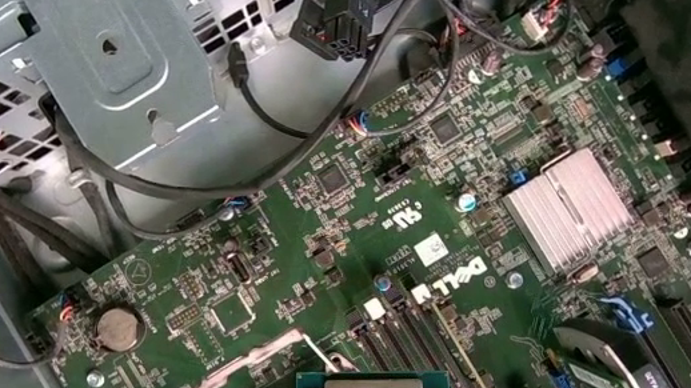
Going by the image alone, is the green circuit board @ (367, 210) on the right or the left of the finned silver heatsink @ (568, 210)? Answer in JSON.
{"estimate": "left"}
Hey, can you tell me if the finned silver heatsink @ (568, 210) is narrower than 3 inches? Answer in JSON.
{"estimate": true}
